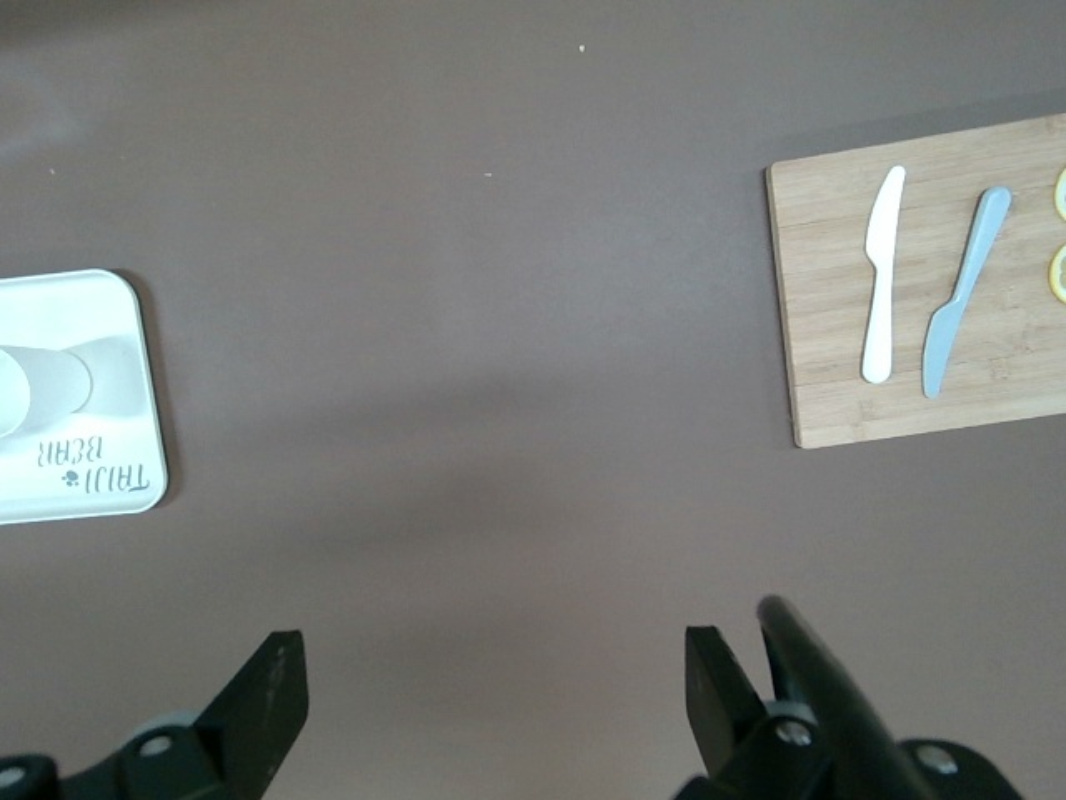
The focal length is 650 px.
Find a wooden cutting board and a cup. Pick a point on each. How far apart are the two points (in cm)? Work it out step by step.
Wooden cutting board: at (1005, 374), depth ≈ 53.3 cm
Cup: at (45, 384), depth ≈ 52.1 cm
Gap across the image ≈ 79.2 cm
Depth gap = 53.3 − 52.1 = 1.2 cm
Straight-line distance = √(gap across the image² + depth gap²) = √(79.2² + 1.2²) = 79.2 cm
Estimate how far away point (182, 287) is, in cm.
56.6
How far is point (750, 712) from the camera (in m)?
0.112
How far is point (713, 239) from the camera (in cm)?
54.0
